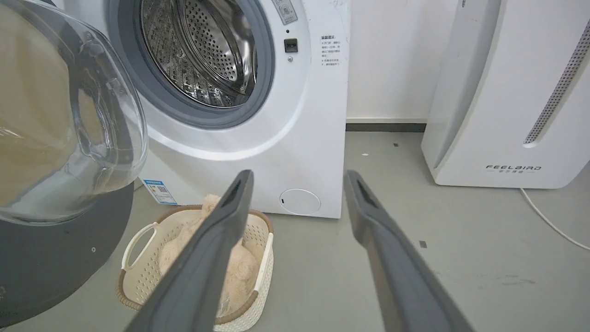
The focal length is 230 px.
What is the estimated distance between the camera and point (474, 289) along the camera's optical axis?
19.28 inches

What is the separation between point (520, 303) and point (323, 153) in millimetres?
533

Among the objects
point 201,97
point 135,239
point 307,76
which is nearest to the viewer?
point 307,76

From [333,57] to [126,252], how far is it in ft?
1.819

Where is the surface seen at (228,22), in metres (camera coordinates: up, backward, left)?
(0.452, -0.718, 0.209)

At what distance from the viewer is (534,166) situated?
603 millimetres

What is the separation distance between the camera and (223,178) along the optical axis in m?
0.613

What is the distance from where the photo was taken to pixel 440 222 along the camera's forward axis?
632mm

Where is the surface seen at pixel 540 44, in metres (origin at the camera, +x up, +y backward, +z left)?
(0.236, -0.420, -0.493)

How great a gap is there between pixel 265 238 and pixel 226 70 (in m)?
0.607

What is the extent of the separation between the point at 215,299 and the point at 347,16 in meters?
0.380

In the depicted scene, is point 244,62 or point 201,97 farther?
point 244,62

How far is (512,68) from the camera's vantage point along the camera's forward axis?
458mm

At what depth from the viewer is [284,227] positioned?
67.0 cm

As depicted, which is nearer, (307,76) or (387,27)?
(307,76)

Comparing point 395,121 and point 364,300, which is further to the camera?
point 395,121

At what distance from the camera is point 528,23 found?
0.405 meters

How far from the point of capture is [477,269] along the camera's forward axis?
0.522 meters

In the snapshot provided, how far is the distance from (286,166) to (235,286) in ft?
0.914

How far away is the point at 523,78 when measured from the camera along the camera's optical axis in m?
0.465

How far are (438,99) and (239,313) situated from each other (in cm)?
77.1

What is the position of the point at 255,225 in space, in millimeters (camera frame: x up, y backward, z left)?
(-147, -533, 90)

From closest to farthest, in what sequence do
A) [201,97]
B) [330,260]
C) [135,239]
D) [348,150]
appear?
1. [135,239]
2. [330,260]
3. [201,97]
4. [348,150]
